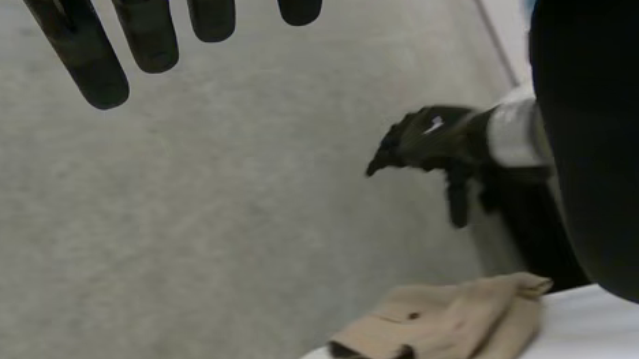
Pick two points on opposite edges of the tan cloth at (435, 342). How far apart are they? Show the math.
Actual size ≈ 24.5 cm
Endpoints: (330, 355), (535, 331)
Size in pixels = √((535 - 330)² + (355 - 331)²) = 206 px
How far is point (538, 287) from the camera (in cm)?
67.1
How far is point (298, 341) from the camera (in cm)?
97.7
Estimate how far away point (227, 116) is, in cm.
101.5
